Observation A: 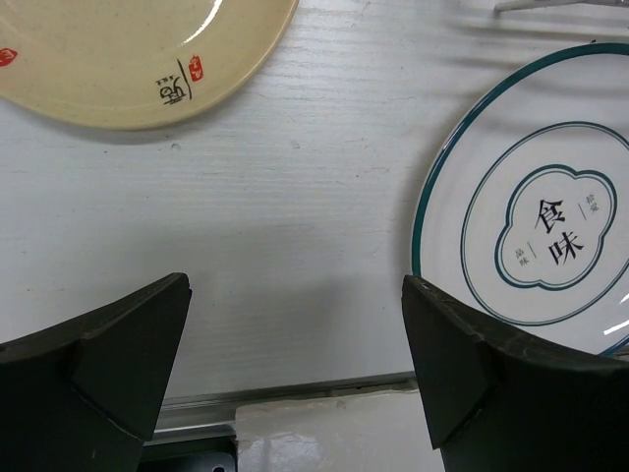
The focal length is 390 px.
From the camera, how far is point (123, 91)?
0.153 m.
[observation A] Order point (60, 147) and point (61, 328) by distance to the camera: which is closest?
Point (61, 328).
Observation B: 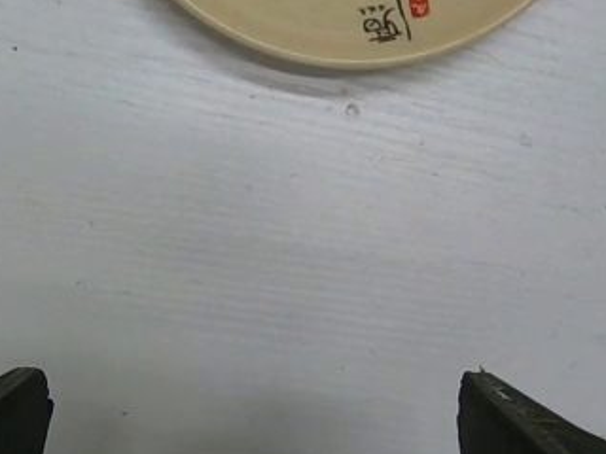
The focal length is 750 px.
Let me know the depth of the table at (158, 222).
0.221 m.
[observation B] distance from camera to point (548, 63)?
0.228 m.
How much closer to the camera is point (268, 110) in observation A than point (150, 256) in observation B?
0.049 m.
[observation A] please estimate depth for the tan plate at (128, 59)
0.154 m.
